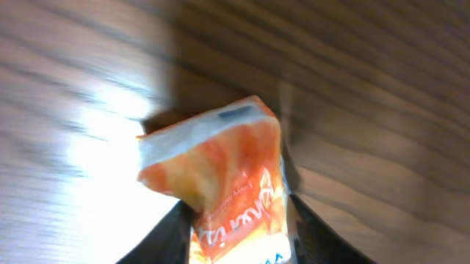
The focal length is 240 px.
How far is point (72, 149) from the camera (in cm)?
9.8
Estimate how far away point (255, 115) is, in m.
0.089
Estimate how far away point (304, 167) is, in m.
0.126
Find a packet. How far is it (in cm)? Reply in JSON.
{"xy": [211, 156], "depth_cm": 8.3}
